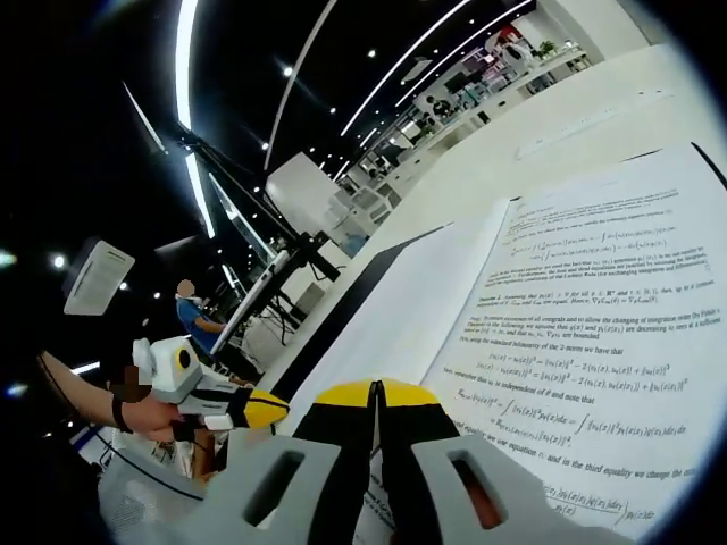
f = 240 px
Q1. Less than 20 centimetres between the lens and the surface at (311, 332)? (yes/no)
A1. no

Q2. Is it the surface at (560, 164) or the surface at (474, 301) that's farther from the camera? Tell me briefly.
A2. I'd go with the surface at (560, 164).

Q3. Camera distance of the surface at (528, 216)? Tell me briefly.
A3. 15 centimetres from the camera.

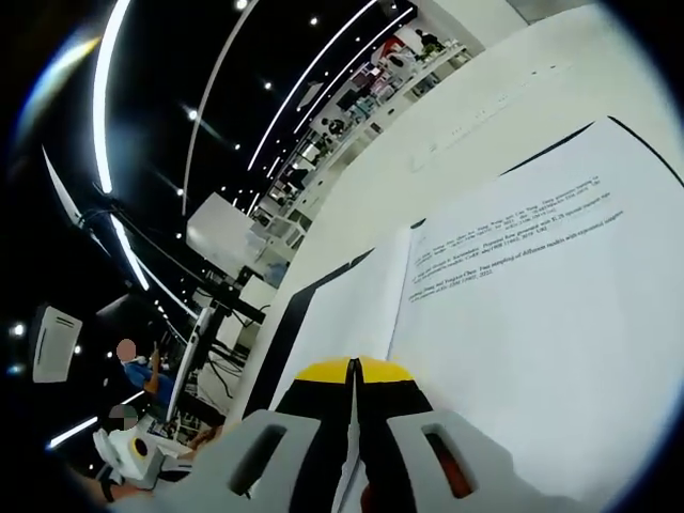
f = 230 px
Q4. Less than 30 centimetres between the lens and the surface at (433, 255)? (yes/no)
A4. yes

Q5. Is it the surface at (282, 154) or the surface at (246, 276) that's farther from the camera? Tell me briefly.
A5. I'd go with the surface at (282, 154).

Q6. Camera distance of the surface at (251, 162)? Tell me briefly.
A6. 482 centimetres from the camera.

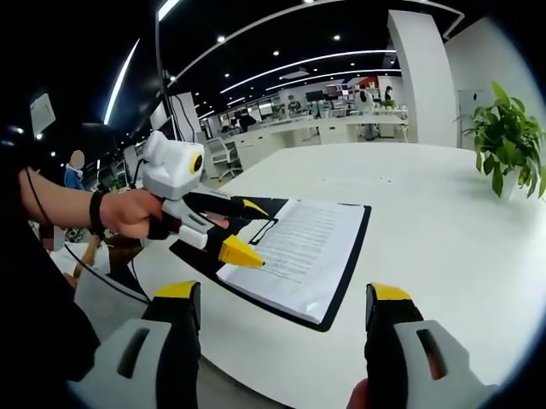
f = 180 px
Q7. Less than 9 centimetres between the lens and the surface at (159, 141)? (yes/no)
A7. no

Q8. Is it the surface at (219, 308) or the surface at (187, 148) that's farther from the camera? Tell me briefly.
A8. I'd go with the surface at (219, 308).

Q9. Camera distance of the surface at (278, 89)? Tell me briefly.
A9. 516 centimetres from the camera.

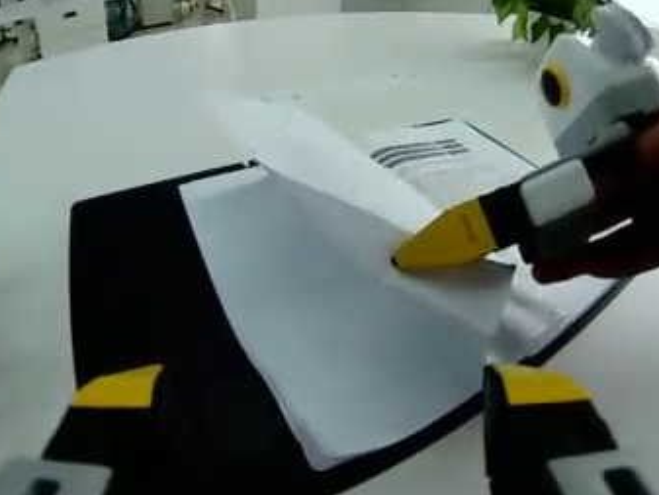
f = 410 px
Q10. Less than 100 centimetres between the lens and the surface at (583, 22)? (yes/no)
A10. yes

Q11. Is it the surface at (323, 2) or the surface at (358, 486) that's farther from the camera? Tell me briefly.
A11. I'd go with the surface at (323, 2).

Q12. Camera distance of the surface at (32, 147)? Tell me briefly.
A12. 43 centimetres from the camera.

